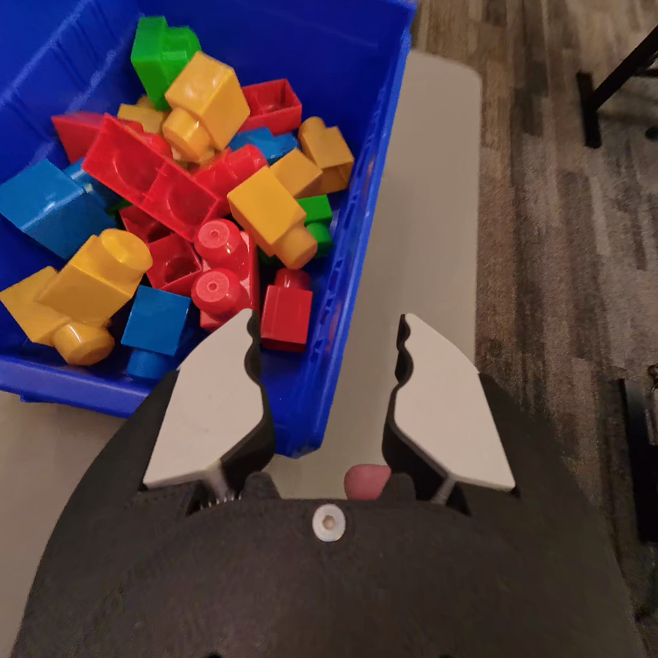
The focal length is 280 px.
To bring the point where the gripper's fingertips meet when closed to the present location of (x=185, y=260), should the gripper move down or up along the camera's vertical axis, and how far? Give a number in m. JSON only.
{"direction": "up", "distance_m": 0.040}

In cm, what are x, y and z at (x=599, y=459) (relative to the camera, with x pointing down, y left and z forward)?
(48.0, -99.3, 101.4)

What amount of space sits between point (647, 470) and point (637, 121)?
192.5 cm

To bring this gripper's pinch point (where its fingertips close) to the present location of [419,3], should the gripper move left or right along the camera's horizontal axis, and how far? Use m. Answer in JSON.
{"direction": "right", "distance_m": 0.536}

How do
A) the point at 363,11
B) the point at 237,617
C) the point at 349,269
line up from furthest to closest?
1. the point at 363,11
2. the point at 349,269
3. the point at 237,617

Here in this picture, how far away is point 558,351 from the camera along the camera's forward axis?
1.116 meters

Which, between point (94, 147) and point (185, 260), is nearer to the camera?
point (94, 147)

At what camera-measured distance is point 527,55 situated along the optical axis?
1.633m

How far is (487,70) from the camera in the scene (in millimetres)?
1546

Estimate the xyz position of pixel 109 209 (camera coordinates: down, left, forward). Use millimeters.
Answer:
(-77, 141, 177)

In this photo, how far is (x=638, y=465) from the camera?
1.004 metres

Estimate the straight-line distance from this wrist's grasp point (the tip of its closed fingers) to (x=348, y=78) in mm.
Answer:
212

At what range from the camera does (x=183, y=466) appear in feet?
0.206

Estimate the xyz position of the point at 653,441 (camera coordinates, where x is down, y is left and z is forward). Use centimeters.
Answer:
(43.2, -124.2, 105.6)

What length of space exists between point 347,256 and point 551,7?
9.930 feet

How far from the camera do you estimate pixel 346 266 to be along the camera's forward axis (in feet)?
0.450

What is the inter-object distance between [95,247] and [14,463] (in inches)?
5.73

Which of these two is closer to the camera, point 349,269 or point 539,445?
point 539,445

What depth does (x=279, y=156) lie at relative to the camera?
0.723 feet

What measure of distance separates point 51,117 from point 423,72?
35.9cm

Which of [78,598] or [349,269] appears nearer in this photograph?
[78,598]

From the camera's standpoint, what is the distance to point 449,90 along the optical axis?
317 mm

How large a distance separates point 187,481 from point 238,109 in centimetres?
23.6

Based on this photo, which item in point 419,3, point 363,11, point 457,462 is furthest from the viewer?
point 419,3

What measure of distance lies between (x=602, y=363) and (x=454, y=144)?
4.366 feet

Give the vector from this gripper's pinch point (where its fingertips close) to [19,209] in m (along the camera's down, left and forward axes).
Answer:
(-0.056, 0.165, 0.001)

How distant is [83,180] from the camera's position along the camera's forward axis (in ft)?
0.532
